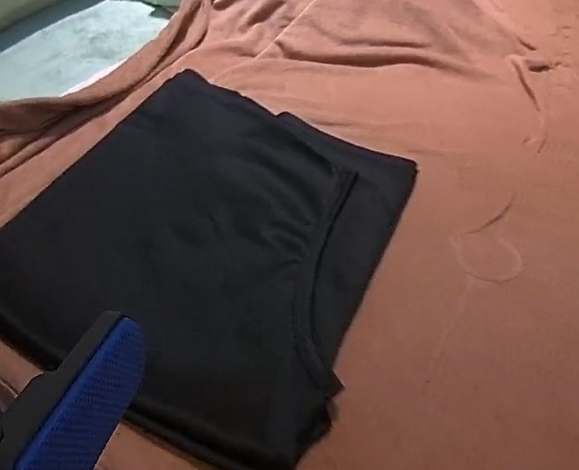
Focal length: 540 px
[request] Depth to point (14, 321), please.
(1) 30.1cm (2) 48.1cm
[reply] 1
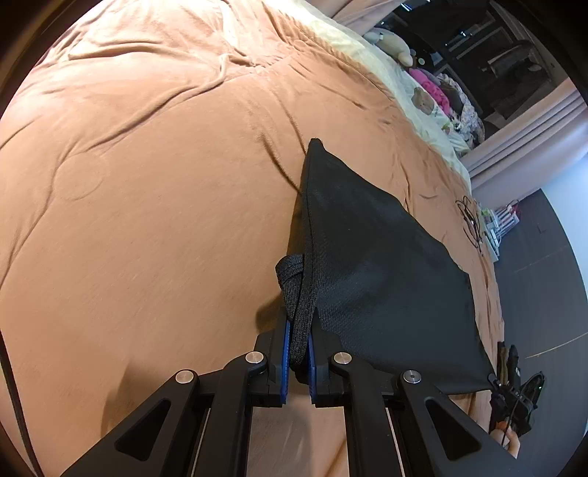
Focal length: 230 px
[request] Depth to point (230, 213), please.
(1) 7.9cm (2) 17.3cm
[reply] 2
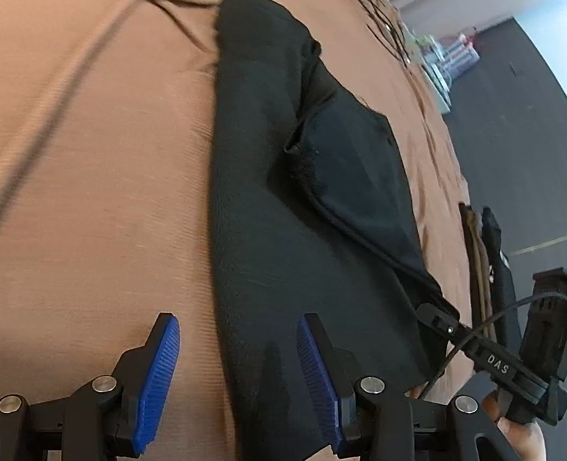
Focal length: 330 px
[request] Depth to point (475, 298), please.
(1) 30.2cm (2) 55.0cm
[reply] 2
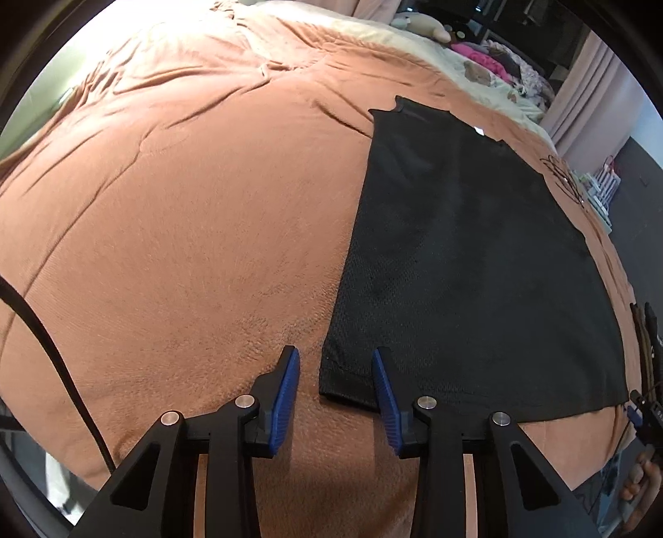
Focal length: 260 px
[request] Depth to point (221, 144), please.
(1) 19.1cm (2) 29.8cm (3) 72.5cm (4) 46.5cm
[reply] 1
